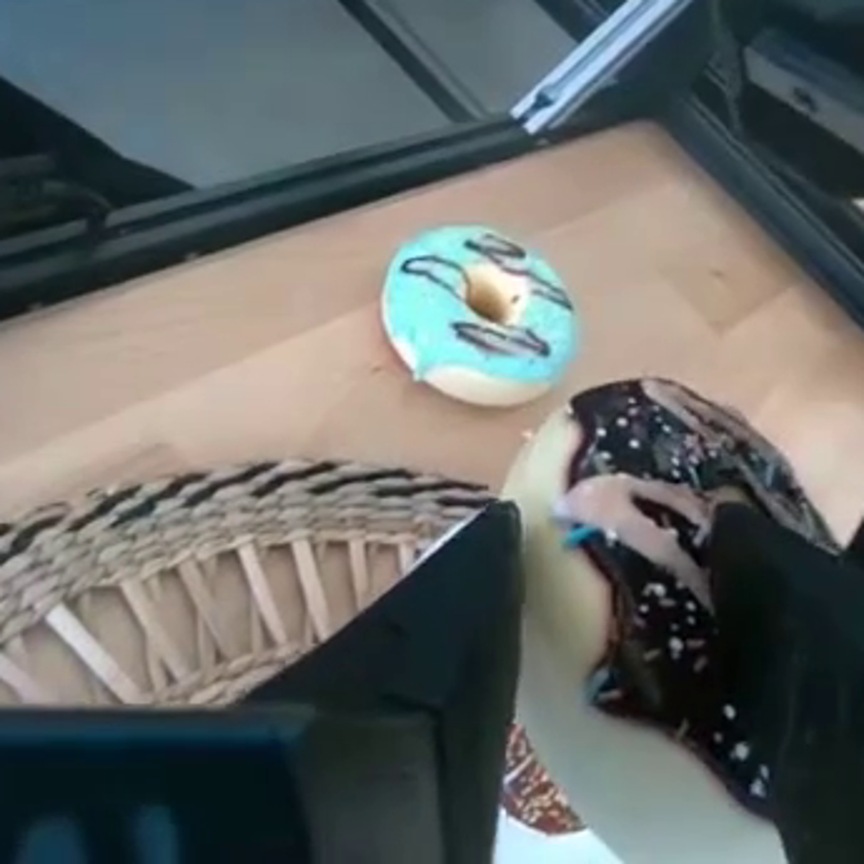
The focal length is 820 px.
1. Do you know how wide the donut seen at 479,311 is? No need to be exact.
8 cm.
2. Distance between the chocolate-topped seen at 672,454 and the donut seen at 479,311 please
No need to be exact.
22 cm.
